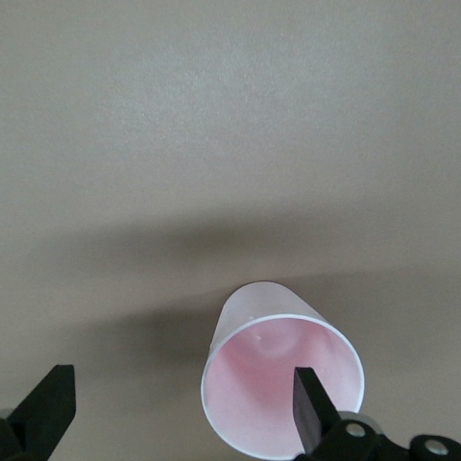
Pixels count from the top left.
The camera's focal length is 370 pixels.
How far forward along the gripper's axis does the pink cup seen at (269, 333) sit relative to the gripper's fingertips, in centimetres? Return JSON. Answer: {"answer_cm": 8.8}
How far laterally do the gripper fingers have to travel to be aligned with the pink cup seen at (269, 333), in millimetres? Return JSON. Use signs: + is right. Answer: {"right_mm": 51}
